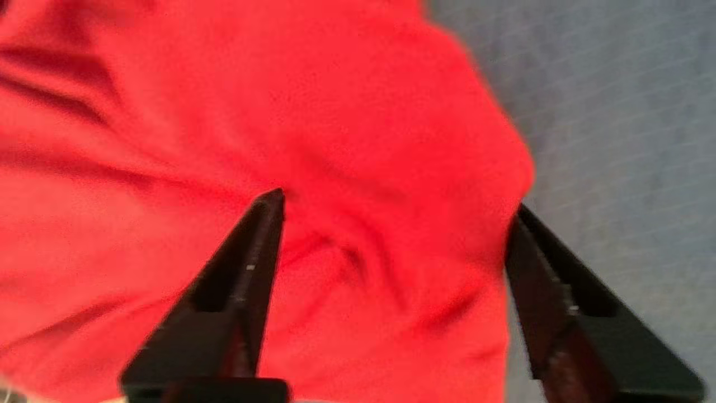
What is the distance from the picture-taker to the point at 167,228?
0.484 ft

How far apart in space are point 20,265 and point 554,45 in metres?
0.236

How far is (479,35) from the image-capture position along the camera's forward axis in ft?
0.428

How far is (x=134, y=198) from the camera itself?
0.474 ft

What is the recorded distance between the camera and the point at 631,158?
131mm

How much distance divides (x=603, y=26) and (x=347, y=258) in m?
0.122

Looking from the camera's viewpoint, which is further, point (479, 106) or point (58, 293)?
point (58, 293)

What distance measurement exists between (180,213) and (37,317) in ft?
0.308

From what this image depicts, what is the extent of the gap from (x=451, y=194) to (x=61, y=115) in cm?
14.7

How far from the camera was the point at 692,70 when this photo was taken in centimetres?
12.1

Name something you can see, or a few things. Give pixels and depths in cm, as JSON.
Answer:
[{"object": "garment", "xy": [391, 168], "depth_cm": 12.5}]

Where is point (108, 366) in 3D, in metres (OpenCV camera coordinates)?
(-0.121, 0.078, 0.171)

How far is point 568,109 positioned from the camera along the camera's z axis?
13.2 centimetres

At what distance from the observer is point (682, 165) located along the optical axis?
129 mm

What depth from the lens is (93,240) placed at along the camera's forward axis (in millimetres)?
154

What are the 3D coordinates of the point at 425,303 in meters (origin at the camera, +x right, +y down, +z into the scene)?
(0.024, 0.037, 0.132)
